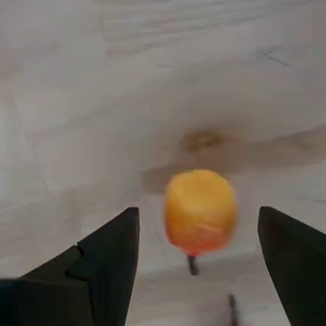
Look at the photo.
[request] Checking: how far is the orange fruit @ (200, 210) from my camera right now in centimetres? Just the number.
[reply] 10.0
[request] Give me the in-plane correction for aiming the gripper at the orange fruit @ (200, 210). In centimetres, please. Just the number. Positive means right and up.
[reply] (0.0, 0.7)
